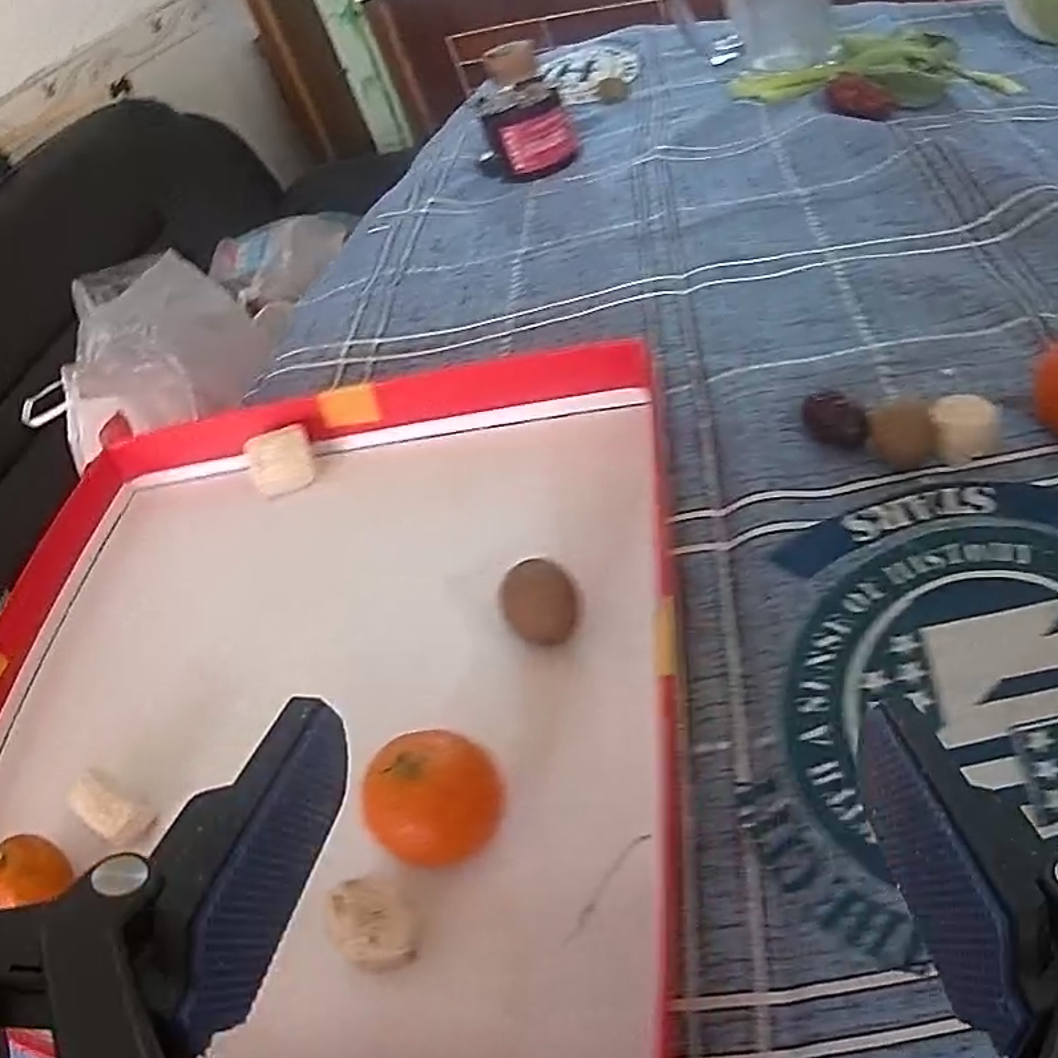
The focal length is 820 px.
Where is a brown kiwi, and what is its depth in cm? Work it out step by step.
Position in the image: (538, 602)
Edges: (520, 561), (561, 644)
Span in pixels = √((561 - 520)² + (644 - 561)²) = 93 px
Real span ≈ 2.6 cm
Depth = focal length · real span / span in pixels = 820 · 2.6 / 93 = 22.9 cm
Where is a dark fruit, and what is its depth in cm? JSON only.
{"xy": [834, 419], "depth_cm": 26.3}
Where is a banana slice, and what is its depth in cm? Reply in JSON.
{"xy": [964, 429], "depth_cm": 24.4}
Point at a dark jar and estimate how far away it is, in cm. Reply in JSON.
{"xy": [528, 130], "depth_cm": 48.6}
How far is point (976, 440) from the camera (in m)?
0.244
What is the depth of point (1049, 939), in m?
0.063
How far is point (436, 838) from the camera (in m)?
0.174
